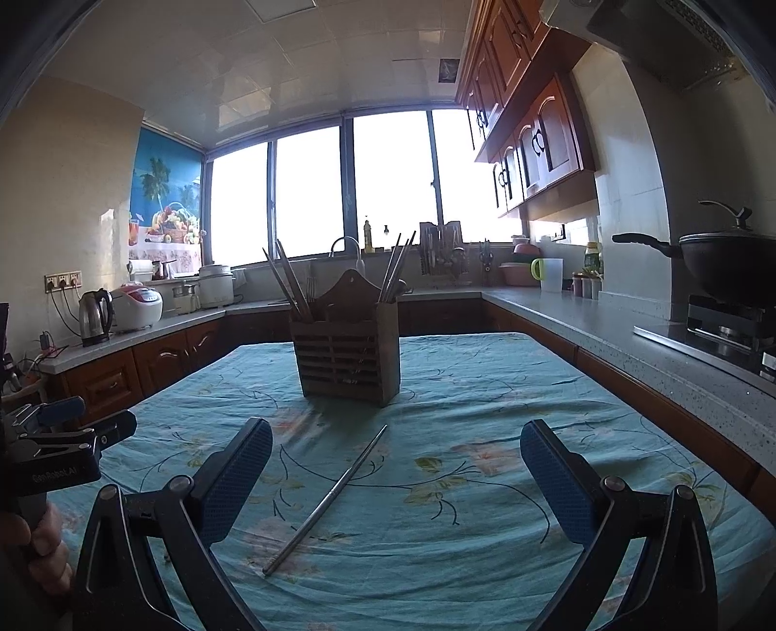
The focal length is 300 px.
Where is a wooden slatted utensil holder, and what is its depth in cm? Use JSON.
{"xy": [346, 351], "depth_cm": 39.9}
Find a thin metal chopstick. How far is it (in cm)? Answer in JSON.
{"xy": [273, 564], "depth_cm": 14.3}
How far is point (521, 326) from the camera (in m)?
0.85
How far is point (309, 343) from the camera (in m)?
0.42
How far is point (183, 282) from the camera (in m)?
1.64
